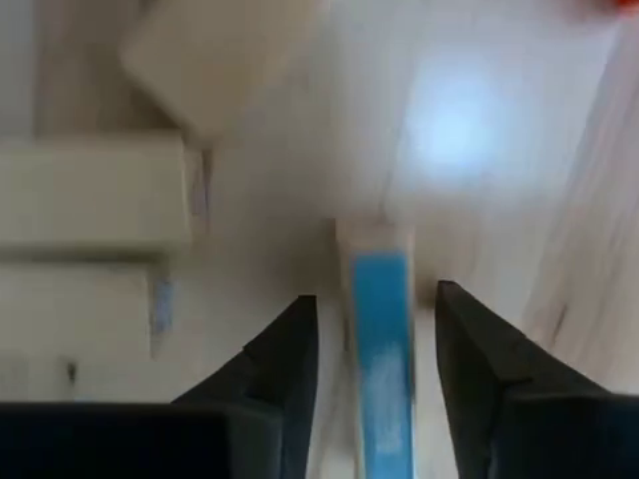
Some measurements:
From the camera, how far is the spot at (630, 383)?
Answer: about 117 mm
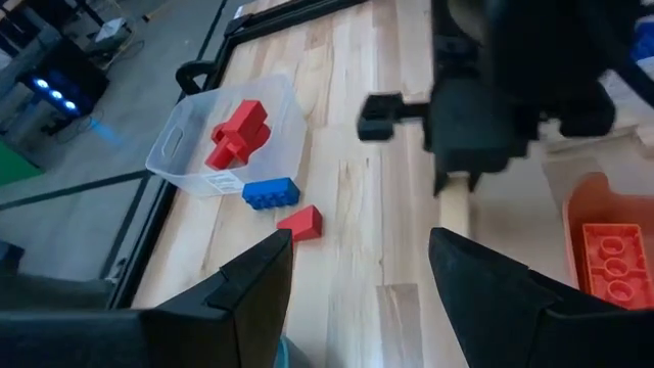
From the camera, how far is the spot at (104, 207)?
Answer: about 2166 mm
